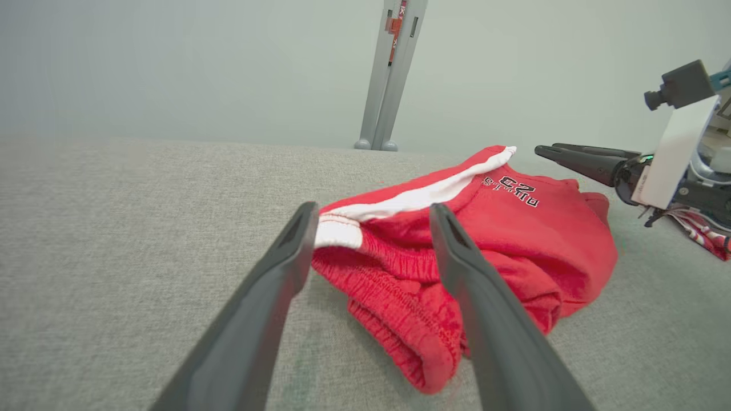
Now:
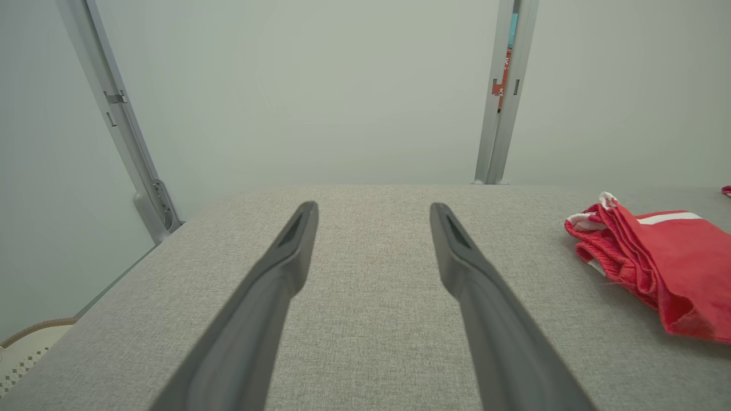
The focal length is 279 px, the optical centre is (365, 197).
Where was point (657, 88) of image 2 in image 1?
[545, 55]
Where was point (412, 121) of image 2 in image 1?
[282, 51]
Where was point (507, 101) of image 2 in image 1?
[402, 44]
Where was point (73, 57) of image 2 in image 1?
out of view
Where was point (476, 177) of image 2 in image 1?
[362, 135]
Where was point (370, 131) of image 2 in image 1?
[220, 57]
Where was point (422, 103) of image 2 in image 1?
[296, 27]
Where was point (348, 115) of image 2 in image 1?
[181, 26]
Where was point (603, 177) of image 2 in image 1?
[484, 144]
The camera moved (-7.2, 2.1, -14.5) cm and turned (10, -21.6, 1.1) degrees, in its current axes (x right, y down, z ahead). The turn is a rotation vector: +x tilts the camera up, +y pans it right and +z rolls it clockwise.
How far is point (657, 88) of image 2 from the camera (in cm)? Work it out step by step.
In image 1: (545, 55)
Lens distortion: too large to triangulate
Depth by eye ~ 62.0 cm
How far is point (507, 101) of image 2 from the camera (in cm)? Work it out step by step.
In image 1: (402, 44)
Lens distortion: small
Without the rotation = (402, 44) rotated by (-10, 21.6, -1.1) degrees = (510, 86)
Parallax in y = 86 - 101 = -15 px
Pixels from centre = 86 - 197 = -111 px
Depth = (focal length * move down - pixels from centre * move ahead) / parallax = (279 * 2.1 - (-111) * (-14.5)) / (-15) = (585.9 - 1609.5) / (-15) = -1023.6 / (-15) = 68.2 cm
